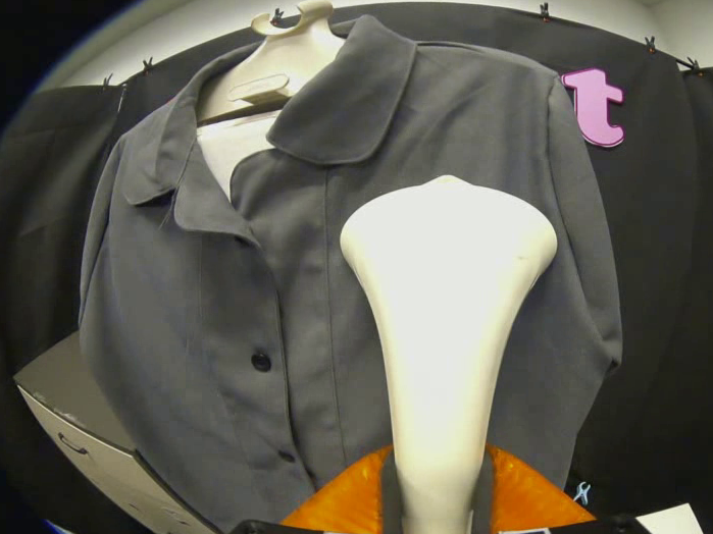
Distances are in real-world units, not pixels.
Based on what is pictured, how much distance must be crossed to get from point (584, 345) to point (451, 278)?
0.418ft

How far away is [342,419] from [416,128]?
0.21 meters

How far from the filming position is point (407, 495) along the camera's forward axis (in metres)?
0.09

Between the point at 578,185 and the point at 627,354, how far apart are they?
38.86 inches

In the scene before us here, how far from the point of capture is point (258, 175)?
0.623 feet

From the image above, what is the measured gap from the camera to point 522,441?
174mm

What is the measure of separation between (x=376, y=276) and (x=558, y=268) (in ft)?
0.38

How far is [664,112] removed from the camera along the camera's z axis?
1.737 feet

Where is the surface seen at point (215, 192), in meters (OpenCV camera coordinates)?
(-0.095, -0.057, 0.196)

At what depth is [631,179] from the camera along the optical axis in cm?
66.9

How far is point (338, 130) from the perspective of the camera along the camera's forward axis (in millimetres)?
178

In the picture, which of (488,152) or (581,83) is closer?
(488,152)

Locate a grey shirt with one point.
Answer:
(349, 267)

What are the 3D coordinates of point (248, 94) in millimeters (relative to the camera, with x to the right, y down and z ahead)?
(-89, -144, 197)

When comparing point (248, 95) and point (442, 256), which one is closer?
point (442, 256)

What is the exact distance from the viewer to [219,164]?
201 mm

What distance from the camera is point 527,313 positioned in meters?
0.17

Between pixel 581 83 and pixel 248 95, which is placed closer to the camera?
pixel 248 95
